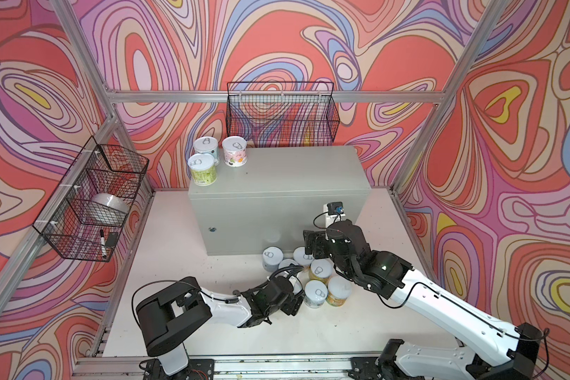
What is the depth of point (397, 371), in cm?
64.8
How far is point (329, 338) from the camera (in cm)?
81.5
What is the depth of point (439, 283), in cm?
98.3
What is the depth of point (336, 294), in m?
0.838
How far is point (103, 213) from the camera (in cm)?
72.6
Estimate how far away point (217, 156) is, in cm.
79.6
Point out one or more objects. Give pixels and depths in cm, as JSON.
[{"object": "aluminium rail front", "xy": [252, 374], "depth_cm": 76.2}]
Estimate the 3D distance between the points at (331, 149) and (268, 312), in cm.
57.4
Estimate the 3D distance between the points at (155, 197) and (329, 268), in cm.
84.3
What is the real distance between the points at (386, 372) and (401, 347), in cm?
7.8
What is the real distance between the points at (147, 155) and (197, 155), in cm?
48.1
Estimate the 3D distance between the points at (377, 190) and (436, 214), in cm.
31.8
